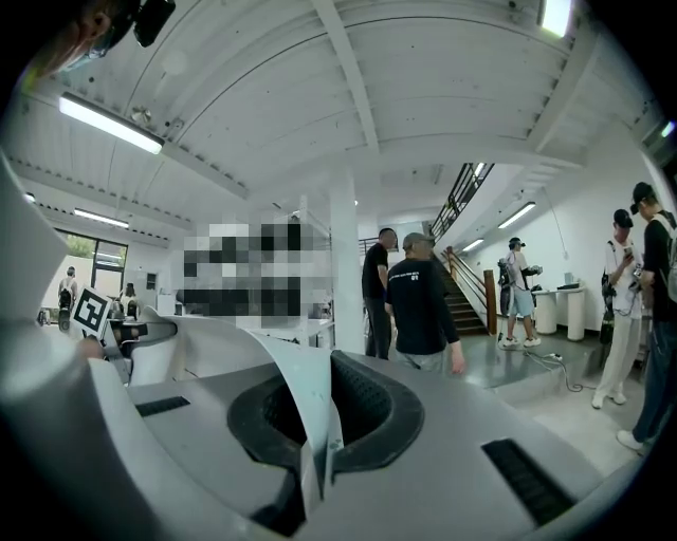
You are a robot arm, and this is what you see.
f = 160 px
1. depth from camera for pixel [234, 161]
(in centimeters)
149.8 cm
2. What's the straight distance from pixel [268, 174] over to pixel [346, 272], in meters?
1.684 m
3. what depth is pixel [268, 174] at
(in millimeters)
1835 mm
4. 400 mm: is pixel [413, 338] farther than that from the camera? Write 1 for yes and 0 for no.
1
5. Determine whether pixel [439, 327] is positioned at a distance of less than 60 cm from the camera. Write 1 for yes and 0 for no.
0
